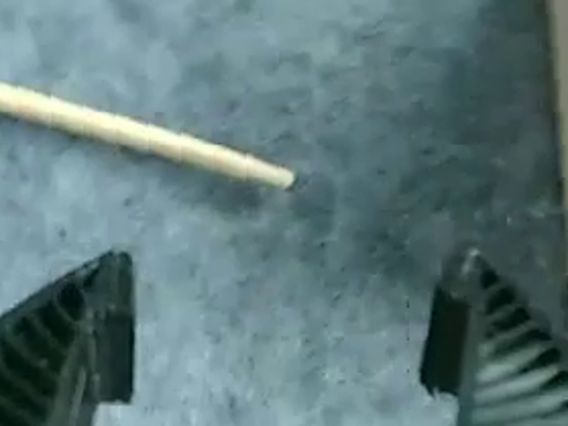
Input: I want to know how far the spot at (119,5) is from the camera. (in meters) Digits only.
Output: 0.197
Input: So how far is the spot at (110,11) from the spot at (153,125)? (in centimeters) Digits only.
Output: 2.7
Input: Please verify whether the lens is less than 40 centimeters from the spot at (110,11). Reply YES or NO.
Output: YES
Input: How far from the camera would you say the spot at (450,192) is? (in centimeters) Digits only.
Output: 23.1
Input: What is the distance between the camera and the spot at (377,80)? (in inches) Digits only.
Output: 8.7
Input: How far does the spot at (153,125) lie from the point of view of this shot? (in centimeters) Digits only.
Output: 20.4
